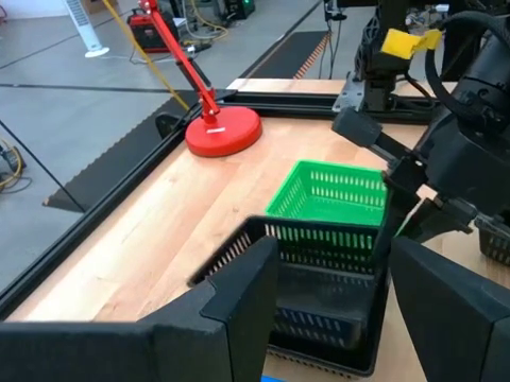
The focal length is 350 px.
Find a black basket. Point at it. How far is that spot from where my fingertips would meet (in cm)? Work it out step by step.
Where the fingertips would meet: pixel (332, 253), depth ≈ 11.0 cm
Black basket: pixel (332, 300), depth ≈ 36.7 cm
Ahead = object depth - fingertip depth = 36.7 - 11.0 = 25.7 cm
Right of the fingertips ≈ 2.4 cm
Down from the fingertips ≈ 9.5 cm
Distance = √(ahead² + right² + down²) = √(25.7² + 2.4² + 9.5²) = 27.5 cm
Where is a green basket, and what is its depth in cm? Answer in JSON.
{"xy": [329, 191], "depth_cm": 50.1}
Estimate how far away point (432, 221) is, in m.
0.26
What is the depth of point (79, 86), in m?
3.64
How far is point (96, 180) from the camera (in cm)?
222.2
